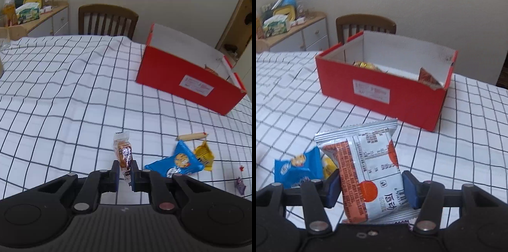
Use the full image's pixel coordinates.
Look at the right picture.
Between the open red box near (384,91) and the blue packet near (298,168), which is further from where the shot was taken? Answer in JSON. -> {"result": "open red box"}
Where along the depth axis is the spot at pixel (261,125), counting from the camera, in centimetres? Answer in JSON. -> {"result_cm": 35.8}
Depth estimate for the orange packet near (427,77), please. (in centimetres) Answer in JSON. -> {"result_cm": 40.5}
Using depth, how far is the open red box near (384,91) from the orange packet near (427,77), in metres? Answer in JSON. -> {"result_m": 0.128}
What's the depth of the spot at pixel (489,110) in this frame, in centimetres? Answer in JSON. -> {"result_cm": 42.4}
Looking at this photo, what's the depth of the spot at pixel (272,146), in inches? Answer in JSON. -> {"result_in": 12.6}
